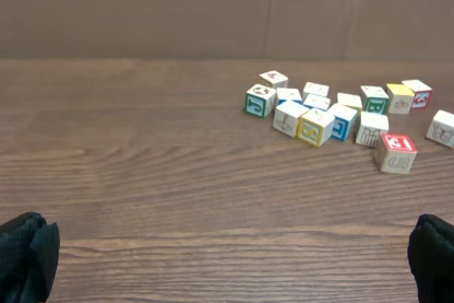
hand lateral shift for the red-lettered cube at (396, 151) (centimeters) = right by 18.0
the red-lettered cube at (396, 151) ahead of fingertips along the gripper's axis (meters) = 0.236
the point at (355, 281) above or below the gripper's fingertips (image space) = below
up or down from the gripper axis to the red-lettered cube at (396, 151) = down
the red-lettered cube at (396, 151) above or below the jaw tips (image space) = above
